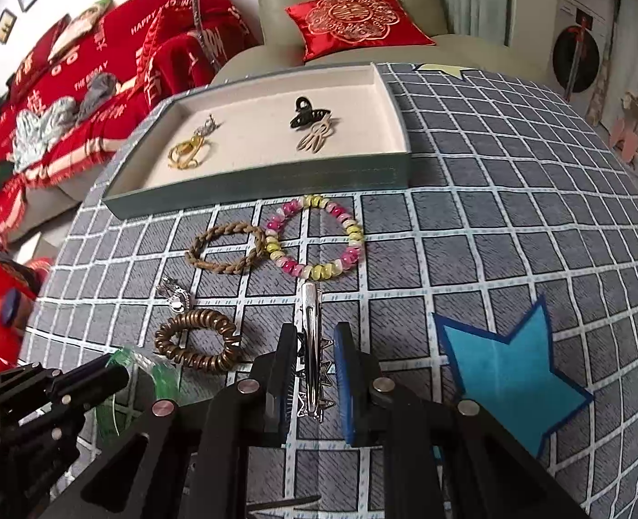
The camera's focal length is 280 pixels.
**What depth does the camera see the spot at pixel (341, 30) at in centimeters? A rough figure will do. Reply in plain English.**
64 cm, roughly.

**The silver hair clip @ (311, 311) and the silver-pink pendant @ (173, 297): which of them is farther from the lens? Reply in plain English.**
The silver-pink pendant is deeper.

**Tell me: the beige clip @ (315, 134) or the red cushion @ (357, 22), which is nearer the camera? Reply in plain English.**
The beige clip is in front.

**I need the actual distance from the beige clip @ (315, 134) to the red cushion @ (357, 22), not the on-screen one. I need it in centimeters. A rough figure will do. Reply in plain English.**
roughly 74 cm

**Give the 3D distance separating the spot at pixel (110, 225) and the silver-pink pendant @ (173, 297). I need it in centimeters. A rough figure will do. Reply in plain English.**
Straight line: 16 cm.

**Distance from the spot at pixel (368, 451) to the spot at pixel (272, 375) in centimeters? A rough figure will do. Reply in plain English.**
They're about 8 cm apart.

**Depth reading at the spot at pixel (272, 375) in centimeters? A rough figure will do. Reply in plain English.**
I'd estimate 8 cm.

